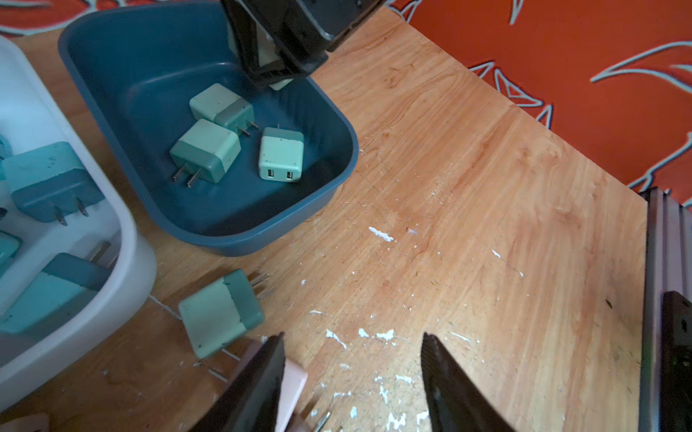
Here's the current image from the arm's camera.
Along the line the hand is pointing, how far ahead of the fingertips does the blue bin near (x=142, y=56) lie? Approximately 226 millimetres
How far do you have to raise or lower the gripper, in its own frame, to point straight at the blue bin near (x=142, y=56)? 107 millimetres up
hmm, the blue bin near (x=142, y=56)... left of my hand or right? Left
